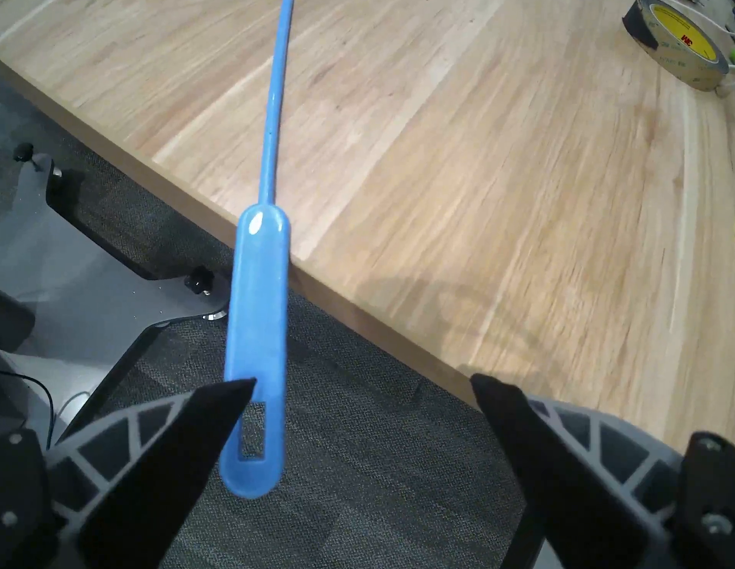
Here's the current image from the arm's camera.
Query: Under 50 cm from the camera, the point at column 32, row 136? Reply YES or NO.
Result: NO.
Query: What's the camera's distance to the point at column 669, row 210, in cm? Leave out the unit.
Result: 20.7
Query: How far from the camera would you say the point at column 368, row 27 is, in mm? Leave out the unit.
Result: 228
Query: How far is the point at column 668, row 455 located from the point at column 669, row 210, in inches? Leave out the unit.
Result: 8.1
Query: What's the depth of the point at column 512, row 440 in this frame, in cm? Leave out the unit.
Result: 9.0
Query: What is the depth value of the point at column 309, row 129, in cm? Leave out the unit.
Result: 18.7
